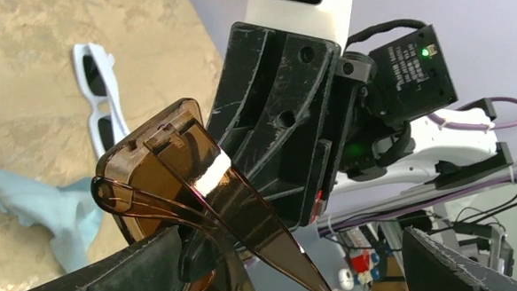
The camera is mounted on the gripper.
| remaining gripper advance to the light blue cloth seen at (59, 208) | 11 cm |
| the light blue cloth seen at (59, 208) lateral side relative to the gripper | left |
